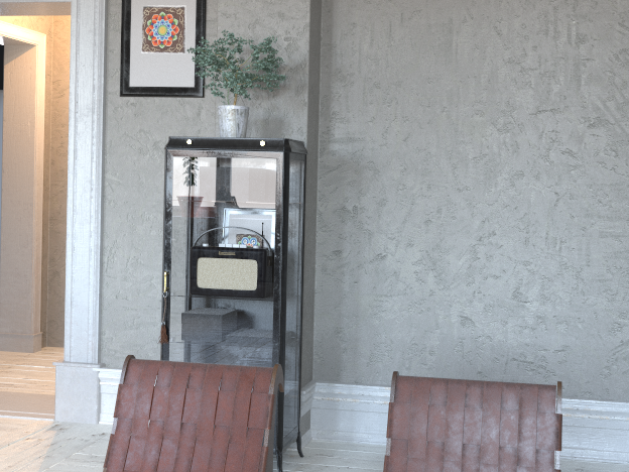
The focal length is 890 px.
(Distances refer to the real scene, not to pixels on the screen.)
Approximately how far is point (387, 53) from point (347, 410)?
1.77 meters

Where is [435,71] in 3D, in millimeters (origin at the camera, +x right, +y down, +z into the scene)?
(589, -801, 4281)

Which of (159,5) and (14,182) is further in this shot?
(14,182)

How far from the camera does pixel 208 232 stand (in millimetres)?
3961

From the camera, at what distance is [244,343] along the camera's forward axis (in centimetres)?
395

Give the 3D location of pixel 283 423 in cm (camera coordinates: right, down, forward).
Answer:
(-13, 81, 396)

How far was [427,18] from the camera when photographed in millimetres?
4275

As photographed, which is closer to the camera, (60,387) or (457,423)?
(457,423)

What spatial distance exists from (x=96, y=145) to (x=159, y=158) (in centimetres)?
35

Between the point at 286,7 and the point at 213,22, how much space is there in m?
0.49

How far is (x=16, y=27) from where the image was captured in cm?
629

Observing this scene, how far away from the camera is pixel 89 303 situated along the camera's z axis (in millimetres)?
4794

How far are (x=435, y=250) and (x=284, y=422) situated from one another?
1.09 meters

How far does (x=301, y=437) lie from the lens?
4371 mm

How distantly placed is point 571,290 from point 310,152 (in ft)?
4.63

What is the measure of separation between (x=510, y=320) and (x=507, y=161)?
2.50ft

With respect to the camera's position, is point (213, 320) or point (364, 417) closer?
point (213, 320)

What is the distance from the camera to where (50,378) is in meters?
5.84

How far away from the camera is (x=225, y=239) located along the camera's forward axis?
3.94 metres

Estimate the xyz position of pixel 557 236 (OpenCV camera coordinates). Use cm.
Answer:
(116, 0, 417)

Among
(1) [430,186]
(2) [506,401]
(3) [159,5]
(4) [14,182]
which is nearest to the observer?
(2) [506,401]

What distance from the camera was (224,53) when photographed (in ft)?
14.3

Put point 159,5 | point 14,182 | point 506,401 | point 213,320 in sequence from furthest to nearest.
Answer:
point 14,182 → point 159,5 → point 213,320 → point 506,401
